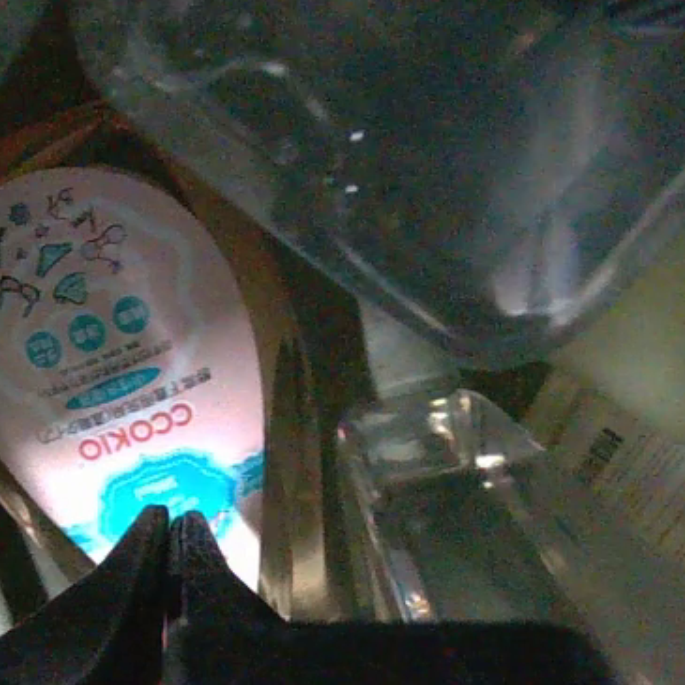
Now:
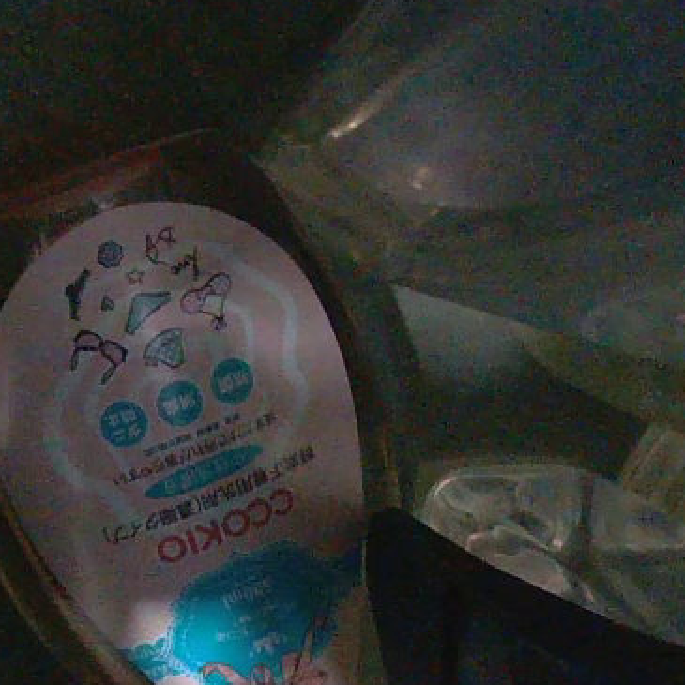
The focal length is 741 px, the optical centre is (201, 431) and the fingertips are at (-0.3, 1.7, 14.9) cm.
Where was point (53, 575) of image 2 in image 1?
[5, 466]
